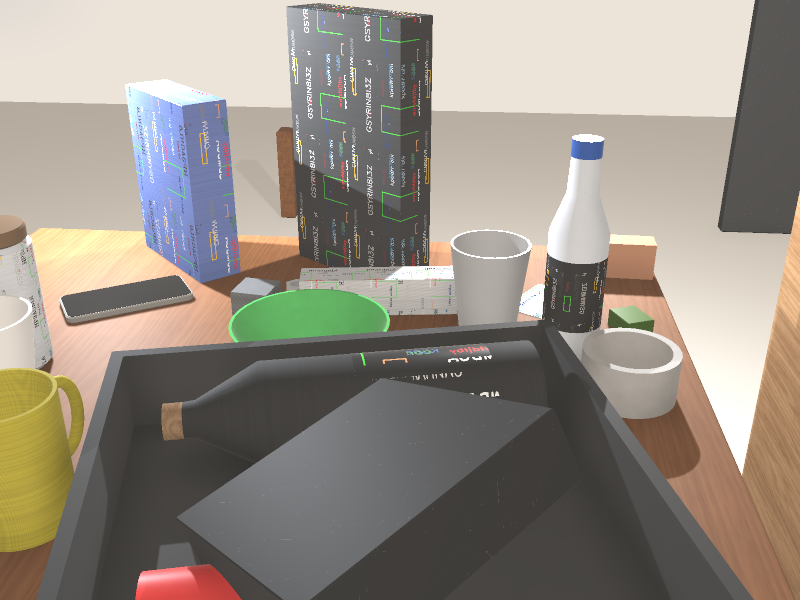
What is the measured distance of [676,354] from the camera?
80.2cm

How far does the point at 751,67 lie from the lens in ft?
10.09

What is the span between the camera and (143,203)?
1156 millimetres

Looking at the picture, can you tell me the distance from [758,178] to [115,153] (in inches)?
120.69

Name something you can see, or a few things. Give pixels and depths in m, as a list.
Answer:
- mug [35, 455]: 0.609 m

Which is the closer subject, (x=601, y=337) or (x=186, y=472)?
(x=186, y=472)

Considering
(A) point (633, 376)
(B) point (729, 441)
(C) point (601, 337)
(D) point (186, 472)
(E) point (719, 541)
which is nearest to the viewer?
(E) point (719, 541)

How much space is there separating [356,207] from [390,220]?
0.188ft

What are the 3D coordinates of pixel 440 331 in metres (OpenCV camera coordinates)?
(0.037, 0.029, 0.786)

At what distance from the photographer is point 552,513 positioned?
66.2cm

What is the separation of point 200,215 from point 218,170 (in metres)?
0.06

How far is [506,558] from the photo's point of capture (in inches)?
24.28

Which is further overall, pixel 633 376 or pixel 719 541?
pixel 633 376

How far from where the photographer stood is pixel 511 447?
44.2 cm

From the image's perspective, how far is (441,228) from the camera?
3.38m

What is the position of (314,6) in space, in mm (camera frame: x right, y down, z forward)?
(-102, -351, 1021)

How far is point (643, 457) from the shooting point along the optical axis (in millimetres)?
607

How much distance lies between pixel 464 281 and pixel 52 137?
4.38m
